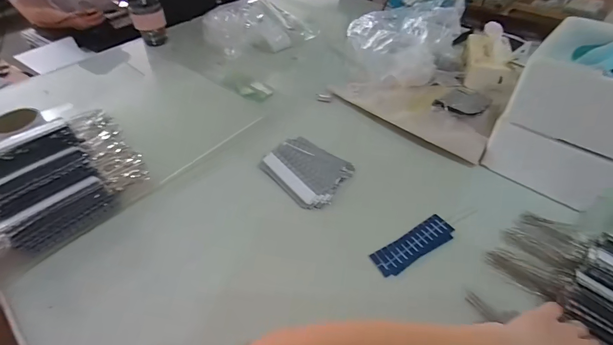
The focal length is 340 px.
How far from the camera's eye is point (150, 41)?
100.7cm

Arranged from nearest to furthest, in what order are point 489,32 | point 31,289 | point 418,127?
point 31,289
point 418,127
point 489,32

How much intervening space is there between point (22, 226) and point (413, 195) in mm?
590

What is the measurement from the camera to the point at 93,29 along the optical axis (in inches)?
50.22

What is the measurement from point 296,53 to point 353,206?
516 mm

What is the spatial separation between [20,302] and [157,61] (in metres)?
0.736

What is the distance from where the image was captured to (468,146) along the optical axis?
58.2 cm

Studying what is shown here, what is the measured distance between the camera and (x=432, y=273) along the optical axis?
20.66 inches

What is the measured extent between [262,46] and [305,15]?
73.0cm

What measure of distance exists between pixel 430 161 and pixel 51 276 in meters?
0.613

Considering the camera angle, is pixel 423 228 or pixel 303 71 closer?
pixel 423 228

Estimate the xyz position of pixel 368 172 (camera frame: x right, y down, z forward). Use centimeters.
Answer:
(11.8, 0.0, 64.3)

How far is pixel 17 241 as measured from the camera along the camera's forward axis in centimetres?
44.9

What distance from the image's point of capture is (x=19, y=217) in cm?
46.3

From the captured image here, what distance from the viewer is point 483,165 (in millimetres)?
593

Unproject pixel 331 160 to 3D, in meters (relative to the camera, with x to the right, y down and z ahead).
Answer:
(0.044, -0.022, 0.602)

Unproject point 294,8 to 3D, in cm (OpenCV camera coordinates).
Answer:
(-5.7, -74.9, 153.3)

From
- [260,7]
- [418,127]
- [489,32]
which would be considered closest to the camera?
[418,127]

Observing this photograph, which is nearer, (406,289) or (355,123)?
(406,289)

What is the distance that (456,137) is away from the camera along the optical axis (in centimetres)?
59.6

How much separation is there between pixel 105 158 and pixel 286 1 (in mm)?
1225

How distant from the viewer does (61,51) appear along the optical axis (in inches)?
46.73

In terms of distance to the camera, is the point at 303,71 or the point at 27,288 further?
the point at 303,71
